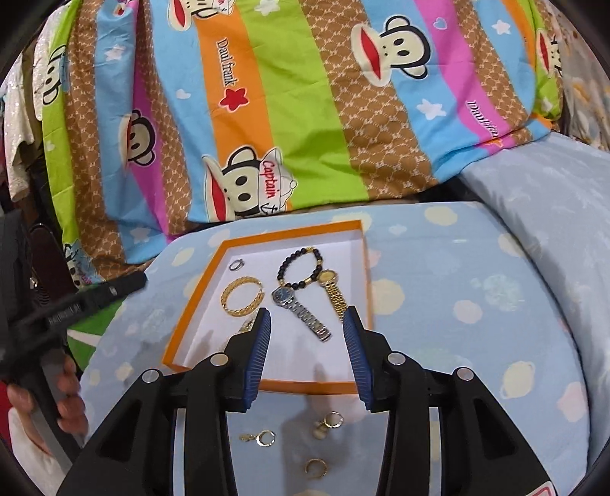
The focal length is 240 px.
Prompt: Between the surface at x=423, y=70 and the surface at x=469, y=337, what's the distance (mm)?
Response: It comes to 545 millimetres.

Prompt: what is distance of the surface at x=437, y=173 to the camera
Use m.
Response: I'd say 0.354 metres.

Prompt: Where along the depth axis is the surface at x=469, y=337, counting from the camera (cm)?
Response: Estimated at 16.6 centimetres.

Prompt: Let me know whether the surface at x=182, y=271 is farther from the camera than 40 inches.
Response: no

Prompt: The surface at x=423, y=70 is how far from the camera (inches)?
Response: I'd say 14.1 inches.

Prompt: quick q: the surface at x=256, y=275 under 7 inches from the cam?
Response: no

